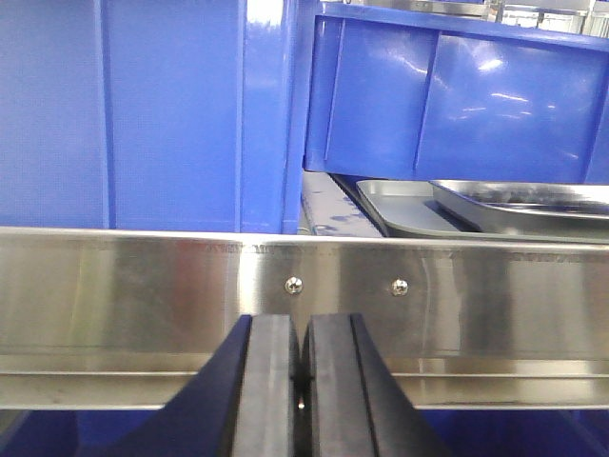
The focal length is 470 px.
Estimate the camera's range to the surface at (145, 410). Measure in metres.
0.264 m

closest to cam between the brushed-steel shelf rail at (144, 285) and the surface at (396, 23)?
The brushed-steel shelf rail at (144, 285)

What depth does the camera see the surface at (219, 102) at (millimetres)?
239 mm

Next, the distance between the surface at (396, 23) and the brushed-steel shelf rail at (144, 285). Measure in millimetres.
355 mm

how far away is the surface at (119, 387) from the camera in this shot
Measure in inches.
9.9 in

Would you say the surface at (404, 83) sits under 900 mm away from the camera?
Yes

